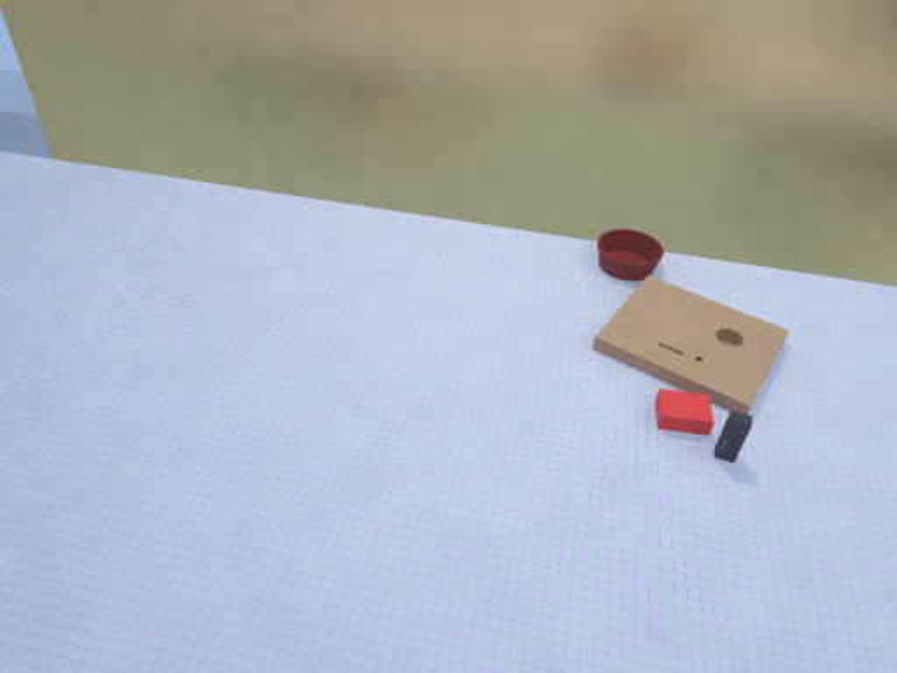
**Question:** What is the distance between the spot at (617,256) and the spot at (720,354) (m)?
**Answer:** 0.220

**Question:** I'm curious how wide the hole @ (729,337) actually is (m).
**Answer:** 0.031

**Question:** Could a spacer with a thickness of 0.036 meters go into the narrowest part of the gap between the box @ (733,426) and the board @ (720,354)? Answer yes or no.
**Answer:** Yes.

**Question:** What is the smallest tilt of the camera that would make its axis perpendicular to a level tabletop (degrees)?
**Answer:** 50

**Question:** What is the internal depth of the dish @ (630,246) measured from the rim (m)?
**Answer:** 0.028

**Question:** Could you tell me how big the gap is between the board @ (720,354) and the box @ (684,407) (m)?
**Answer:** 0.013

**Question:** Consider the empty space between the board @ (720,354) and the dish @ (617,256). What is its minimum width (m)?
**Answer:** 0.008

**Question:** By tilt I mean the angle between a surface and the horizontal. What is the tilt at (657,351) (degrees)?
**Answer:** 1

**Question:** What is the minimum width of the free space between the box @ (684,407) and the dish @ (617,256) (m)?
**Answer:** 0.207

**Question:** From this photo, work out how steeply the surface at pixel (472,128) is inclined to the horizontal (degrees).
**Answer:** 90

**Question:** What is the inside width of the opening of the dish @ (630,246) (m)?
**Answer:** 0.078

